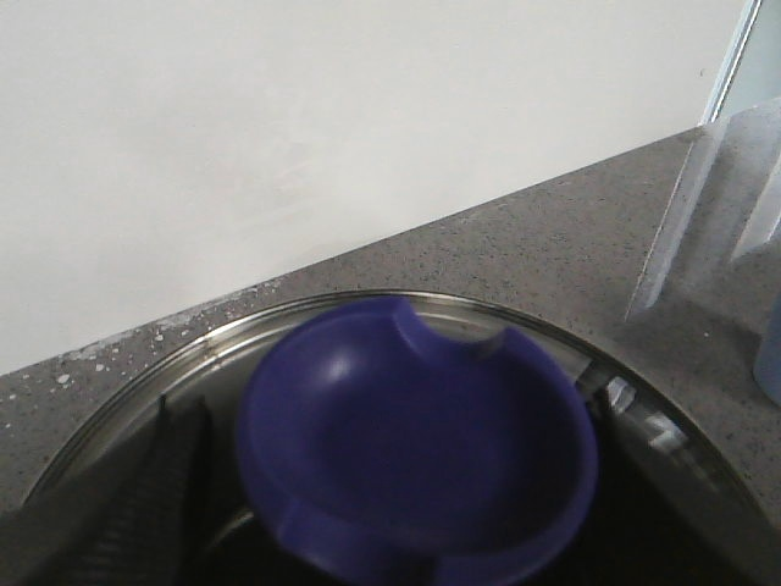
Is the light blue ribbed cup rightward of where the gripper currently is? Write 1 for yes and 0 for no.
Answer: 1
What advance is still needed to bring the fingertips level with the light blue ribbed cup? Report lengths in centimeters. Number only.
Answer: 23.1
